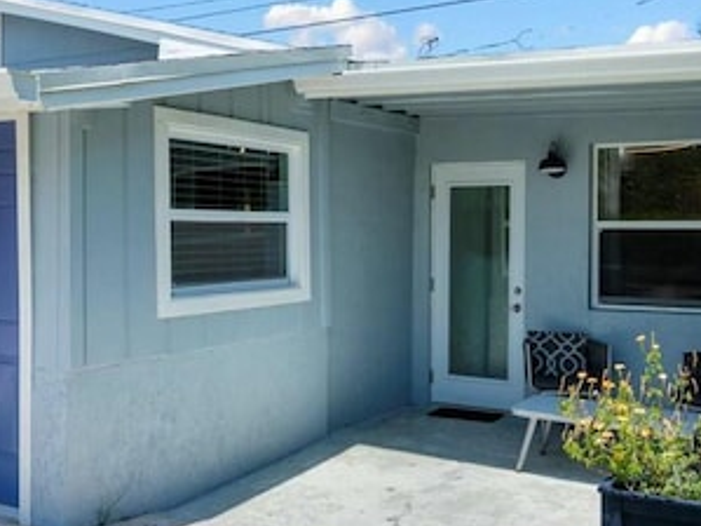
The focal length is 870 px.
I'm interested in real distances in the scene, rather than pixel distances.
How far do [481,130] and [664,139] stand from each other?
1529 millimetres

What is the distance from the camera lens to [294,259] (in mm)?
6515

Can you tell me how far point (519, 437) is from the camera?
23.2 ft

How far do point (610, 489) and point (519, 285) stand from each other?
3.50 m

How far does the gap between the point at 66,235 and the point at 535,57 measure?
298 cm

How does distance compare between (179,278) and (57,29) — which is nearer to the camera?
(179,278)

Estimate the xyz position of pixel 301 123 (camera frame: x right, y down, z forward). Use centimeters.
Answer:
(-38, -106, 652)

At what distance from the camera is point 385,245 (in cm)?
764

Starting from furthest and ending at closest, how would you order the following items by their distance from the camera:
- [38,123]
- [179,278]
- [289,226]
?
[289,226]
[179,278]
[38,123]

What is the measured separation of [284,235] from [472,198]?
2.18m

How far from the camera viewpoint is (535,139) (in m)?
7.53

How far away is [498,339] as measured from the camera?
26.0 ft

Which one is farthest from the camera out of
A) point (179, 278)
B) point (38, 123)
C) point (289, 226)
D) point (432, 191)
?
point (432, 191)

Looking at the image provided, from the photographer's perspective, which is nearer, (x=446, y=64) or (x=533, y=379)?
(x=446, y=64)

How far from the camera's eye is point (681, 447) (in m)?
4.37

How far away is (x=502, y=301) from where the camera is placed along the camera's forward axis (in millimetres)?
7835

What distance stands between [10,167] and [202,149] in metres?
1.26

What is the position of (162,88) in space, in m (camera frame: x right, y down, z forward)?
(-1.03, -0.96, 4.65)

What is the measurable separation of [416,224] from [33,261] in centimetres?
413

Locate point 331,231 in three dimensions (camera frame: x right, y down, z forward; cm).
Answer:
(-15, -26, 687)

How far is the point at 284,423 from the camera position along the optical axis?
6.46 meters

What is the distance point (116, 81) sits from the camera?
4.35 meters
